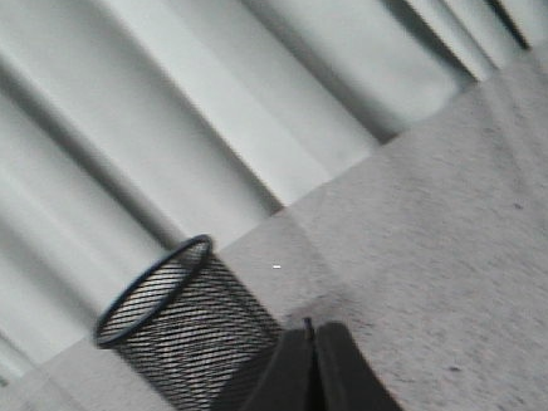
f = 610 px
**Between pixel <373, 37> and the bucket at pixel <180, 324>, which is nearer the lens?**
The bucket at pixel <180, 324> is nearer the lens.

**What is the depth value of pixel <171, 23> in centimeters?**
I'd say 61.4 cm.

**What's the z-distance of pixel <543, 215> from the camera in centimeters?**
It's about 32.9 cm away.

